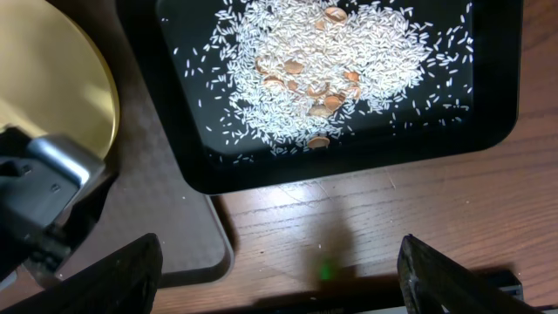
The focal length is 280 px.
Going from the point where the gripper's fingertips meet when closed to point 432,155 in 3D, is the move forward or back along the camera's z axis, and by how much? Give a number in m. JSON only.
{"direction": "forward", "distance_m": 0.128}

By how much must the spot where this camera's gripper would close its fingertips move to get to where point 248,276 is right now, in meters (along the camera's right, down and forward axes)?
(-0.034, 0.116, 0.258)

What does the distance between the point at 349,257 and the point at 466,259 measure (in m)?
0.125

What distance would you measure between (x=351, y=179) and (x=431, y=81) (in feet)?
0.368

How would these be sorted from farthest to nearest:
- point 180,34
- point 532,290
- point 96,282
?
point 532,290 > point 180,34 > point 96,282

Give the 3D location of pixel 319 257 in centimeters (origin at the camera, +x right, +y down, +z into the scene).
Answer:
(5.0, 11.8, 32.8)

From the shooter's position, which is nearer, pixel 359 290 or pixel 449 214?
pixel 449 214

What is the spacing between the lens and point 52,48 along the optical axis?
26.8 centimetres

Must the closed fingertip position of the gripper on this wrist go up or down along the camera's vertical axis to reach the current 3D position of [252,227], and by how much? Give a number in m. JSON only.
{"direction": "down", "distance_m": 0.047}

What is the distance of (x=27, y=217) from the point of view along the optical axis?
189mm

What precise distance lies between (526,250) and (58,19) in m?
0.508

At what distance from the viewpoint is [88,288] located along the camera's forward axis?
65 millimetres

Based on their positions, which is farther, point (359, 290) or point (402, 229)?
point (359, 290)

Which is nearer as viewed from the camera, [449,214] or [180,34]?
[180,34]

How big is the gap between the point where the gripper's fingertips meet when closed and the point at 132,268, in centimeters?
4.4

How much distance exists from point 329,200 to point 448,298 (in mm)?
224

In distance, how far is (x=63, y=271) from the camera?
390 mm

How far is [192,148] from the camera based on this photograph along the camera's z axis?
0.274 meters

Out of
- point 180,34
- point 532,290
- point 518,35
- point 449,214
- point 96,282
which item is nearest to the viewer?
point 96,282

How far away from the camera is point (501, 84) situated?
0.210 metres

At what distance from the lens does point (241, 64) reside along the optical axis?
0.251 m

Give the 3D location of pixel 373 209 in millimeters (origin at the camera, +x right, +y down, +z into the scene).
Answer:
(101, 56, 294)

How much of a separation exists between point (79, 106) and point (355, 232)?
31.8cm

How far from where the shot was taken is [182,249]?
0.346 meters

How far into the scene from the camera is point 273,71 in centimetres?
24.9

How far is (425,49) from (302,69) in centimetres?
9.9

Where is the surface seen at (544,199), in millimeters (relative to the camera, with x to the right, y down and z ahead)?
(255, 41, 266)
